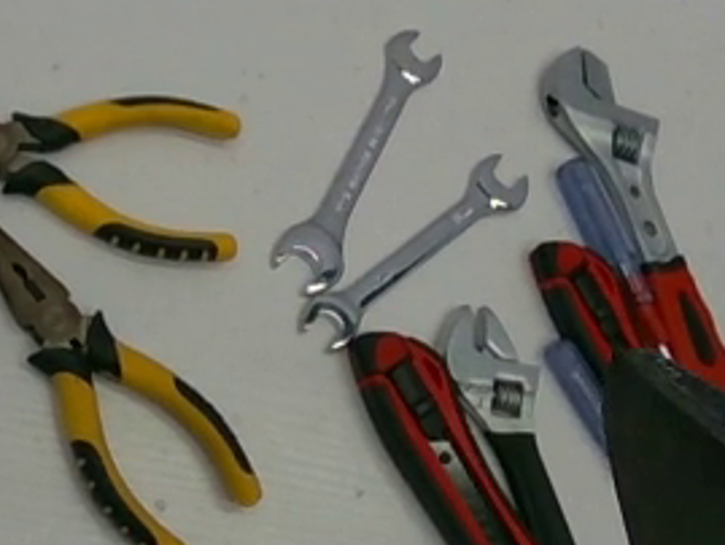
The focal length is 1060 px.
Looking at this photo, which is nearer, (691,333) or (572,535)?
(572,535)

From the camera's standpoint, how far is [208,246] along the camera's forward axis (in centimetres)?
43.5

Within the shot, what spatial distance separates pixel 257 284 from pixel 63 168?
9.4 centimetres

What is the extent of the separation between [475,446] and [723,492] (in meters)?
0.35

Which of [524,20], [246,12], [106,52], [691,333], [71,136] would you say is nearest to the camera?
[71,136]

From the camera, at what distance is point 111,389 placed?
40.9 centimetres

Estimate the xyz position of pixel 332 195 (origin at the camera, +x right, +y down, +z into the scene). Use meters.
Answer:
(-0.014, -0.035, 0.479)

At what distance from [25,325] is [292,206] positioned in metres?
0.13

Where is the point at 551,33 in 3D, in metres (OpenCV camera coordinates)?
(0.102, -0.130, 0.575)

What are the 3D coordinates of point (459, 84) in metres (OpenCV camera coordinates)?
(0.049, -0.095, 0.535)

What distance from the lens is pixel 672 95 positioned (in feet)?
1.97

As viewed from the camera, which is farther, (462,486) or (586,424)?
(586,424)

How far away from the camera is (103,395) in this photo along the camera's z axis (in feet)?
1.34

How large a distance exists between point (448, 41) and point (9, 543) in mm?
321

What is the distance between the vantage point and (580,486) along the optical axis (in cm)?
49.0

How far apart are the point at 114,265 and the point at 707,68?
1.242 feet

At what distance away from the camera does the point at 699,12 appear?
2.081 ft

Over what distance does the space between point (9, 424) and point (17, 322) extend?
0.04 metres

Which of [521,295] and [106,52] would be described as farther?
[521,295]

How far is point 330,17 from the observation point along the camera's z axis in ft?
1.68

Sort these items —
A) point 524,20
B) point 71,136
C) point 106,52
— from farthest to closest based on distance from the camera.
point 524,20
point 106,52
point 71,136

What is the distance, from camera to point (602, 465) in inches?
19.65

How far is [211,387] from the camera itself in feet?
1.40
